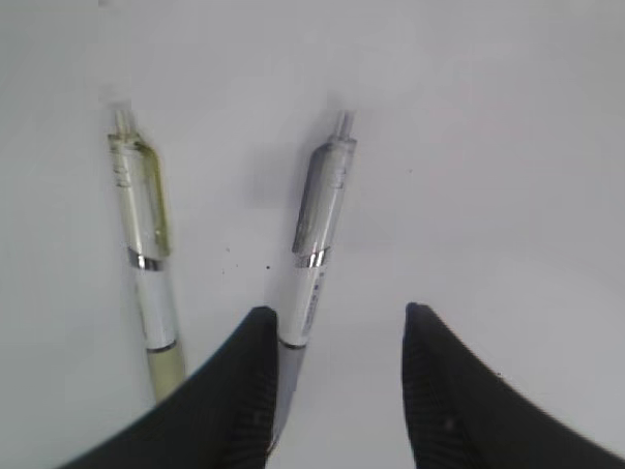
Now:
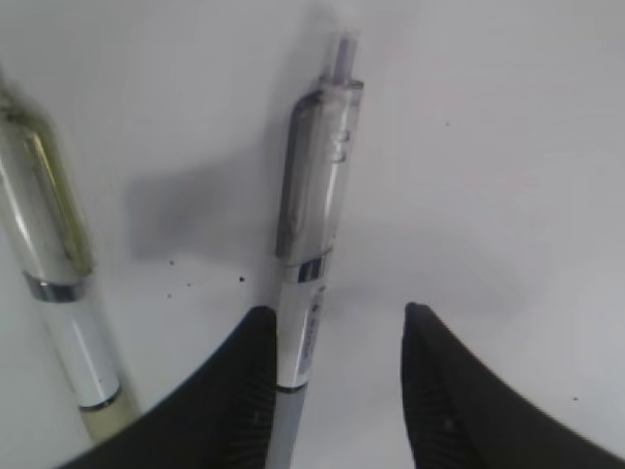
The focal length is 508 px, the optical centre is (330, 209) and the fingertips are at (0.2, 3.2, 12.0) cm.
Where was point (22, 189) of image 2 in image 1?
[138, 193]
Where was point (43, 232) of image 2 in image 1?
[146, 223]
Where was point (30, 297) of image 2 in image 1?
[128, 264]
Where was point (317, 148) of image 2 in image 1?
[325, 179]
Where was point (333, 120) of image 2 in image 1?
[337, 161]
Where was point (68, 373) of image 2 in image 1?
[144, 323]
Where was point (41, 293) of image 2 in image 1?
[137, 263]
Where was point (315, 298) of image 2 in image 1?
[316, 281]
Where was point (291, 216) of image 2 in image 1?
[304, 224]
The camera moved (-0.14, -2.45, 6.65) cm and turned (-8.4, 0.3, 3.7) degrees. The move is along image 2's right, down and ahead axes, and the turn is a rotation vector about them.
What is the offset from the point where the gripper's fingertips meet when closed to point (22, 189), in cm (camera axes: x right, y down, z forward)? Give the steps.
Match in image 1: (138, 193)
Lens distortion: small
Corrected for the turn = (138, 193) rotated by (8.4, -0.3, -3.7) degrees = (129, 130)
Disparity in x = 129 - 22 = 107 px
Pixels from centre = 129 - 330 = -201 px
Depth = (focal length · move right - pixels from centre · move ahead) / disparity = (508 · (-0.14) - (-201) · 6.65) / 107 = (-71.12 - (-1336.65)) / 107 = 1265.53 / 107 = 11.8 cm
Right of the camera = (x - centre x) · depth / focal length = (22 - 330) · 11.8 / 508 = -7.2 cm
Down from the camera = (y - centre y) · depth / focal length = (189 - 209) · 11.8 / 508 = -0.5 cm
From the fingertips = (right, down, depth) - fingertips = (-7.2, -0.5, 11.8) - (0.2, 3.2, 12.0) = (-7.4, -3.7, -0.2) cm
If I closed now, would that point be between the fingertips? no
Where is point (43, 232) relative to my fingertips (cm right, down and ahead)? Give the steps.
Match in image 1: (146, 223)
Lens distortion: small
Corrected for the turn = (146, 223) rotated by (8.4, -0.3, -3.7) degrees = (141, 160)
Disparity in x = 141 - 43 = 98 px
Pixels from centre = 141 - 330 = -189 px
Depth = (focal length · move right - pixels from centre · move ahead) / disparity = (508 · (-0.14) - (-189) · 6.65) / 98 = (-71.12 - (-1256.85)) / 98 = 1185.73 / 98 = 12.1 cm
Right of the camera = (x - centre x) · depth / focal length = (43 - 330) · 12.1 / 508 = -6.8 cm
Down from the camera = (y - centre y) · depth / focal length = (232 - 209) · 12.1 / 508 = 0.5 cm
From the fingertips = (right, down, depth) - fingertips = (-6.8, 0.5, 12.1) - (0.2, 3.2, 12.0) = (-7.0, -2.7, 0.1) cm
If I closed now, would that point be between the fingertips? no
